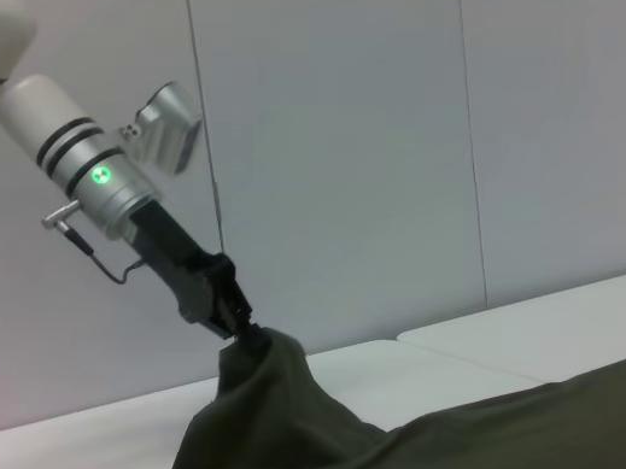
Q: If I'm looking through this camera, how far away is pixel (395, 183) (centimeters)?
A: 98.0
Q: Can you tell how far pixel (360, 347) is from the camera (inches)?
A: 37.1
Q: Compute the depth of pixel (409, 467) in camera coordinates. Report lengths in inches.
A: 20.9
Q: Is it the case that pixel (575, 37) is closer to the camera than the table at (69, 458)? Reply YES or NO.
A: NO.
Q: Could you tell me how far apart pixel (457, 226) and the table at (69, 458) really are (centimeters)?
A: 60.2
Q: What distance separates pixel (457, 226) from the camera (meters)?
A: 1.035
